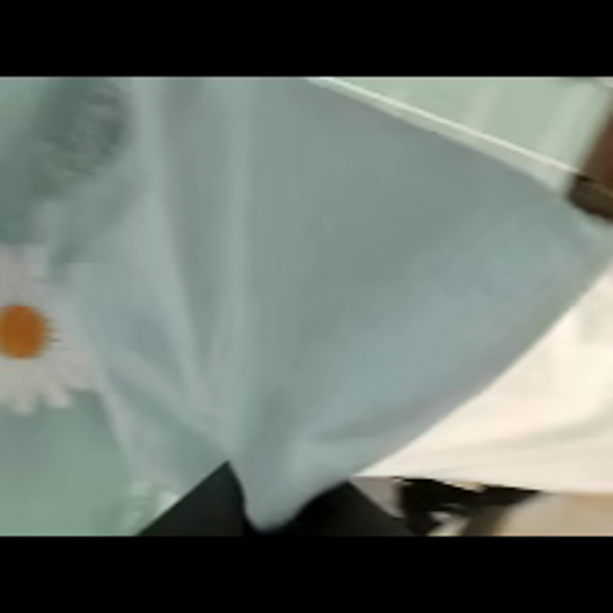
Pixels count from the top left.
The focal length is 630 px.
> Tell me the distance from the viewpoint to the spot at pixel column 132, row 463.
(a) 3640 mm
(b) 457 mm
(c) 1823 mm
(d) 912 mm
b
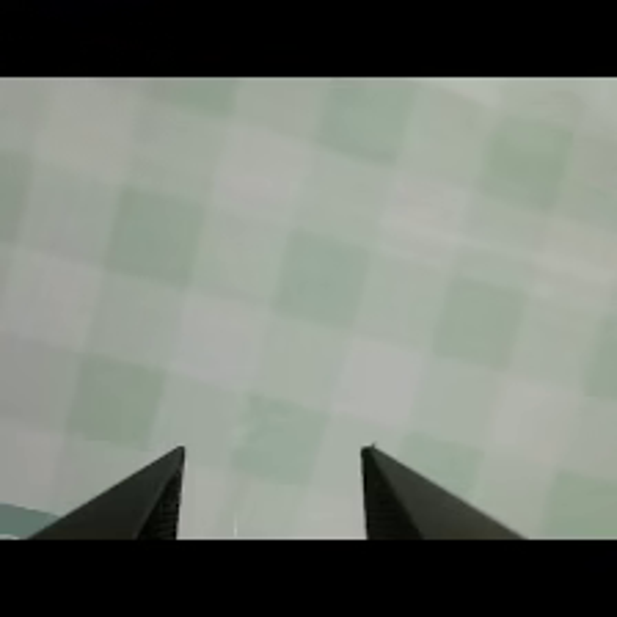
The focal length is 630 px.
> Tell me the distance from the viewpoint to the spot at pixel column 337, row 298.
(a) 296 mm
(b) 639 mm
a
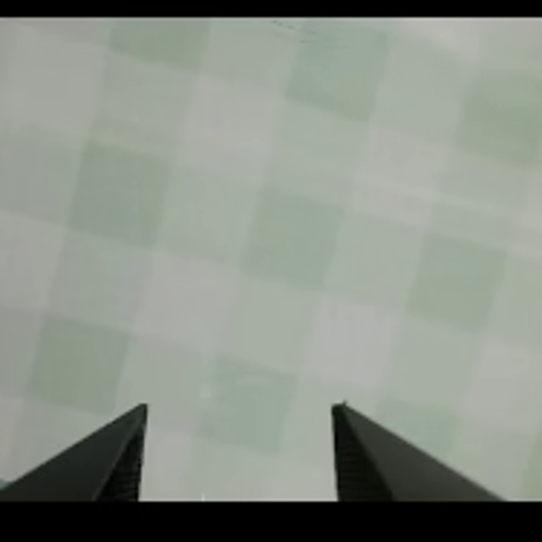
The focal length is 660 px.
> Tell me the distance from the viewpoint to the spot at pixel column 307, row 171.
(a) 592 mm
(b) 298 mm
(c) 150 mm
b
